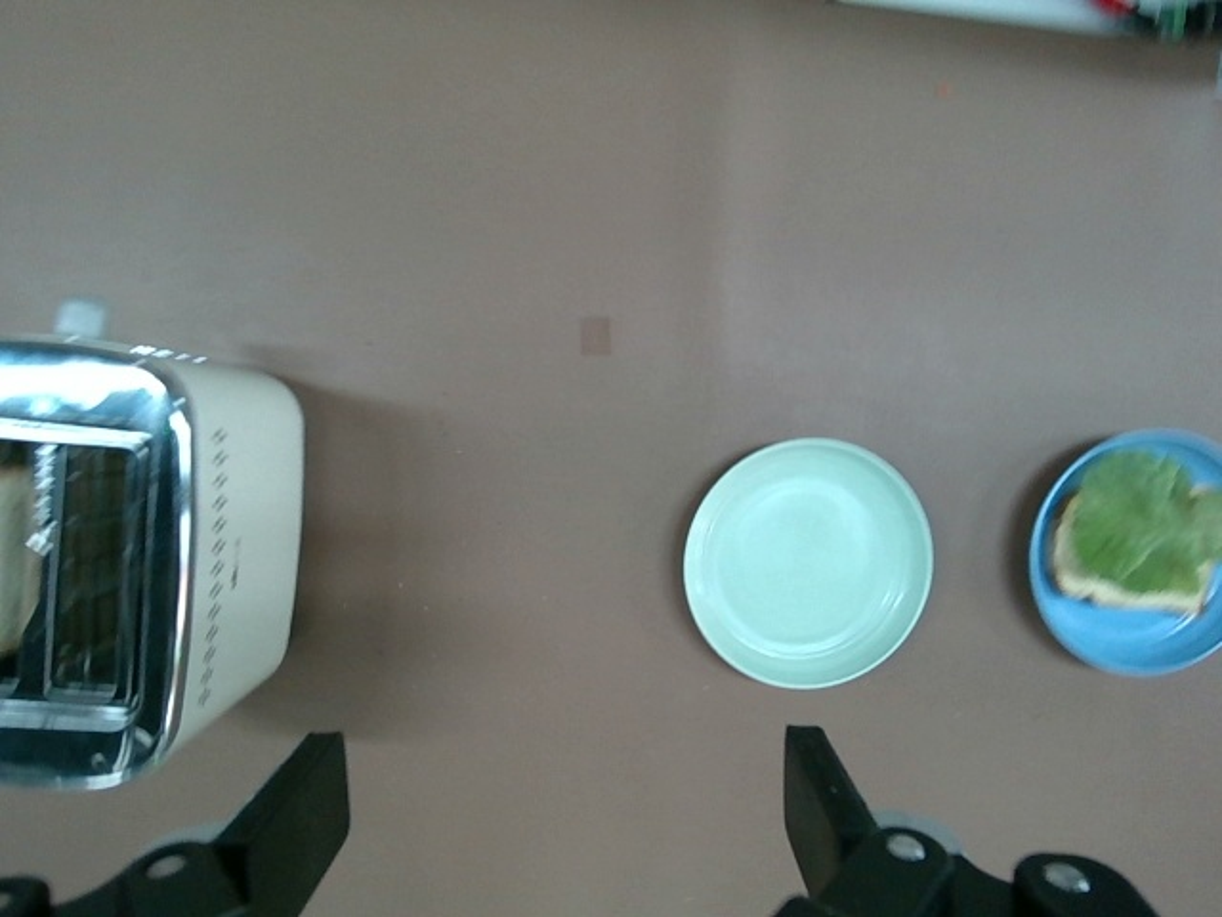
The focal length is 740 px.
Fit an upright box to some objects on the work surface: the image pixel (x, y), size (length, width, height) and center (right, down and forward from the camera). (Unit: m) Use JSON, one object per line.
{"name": "light green plate", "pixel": [810, 562], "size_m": [0.195, 0.192, 0.017], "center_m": [0.157, 0.084, 0.592]}

